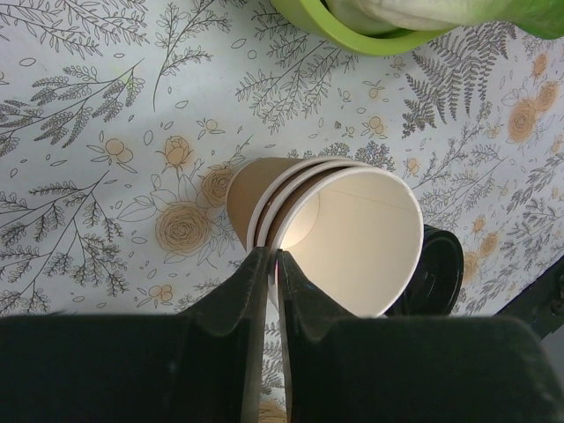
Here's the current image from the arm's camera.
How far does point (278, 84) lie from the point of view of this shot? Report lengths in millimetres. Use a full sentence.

From the viewpoint of this photo, point (278, 84) is 248 mm away.

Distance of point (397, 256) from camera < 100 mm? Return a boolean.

False

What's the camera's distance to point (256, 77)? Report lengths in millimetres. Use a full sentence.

In this image, the depth of point (256, 77) is roughly 240 mm.

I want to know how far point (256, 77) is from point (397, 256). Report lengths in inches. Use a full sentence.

distance from point (256, 77) to point (397, 256) is roughly 6.0 in

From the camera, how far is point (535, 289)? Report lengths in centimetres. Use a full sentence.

The camera is separated from point (535, 289) by 47.7 cm.

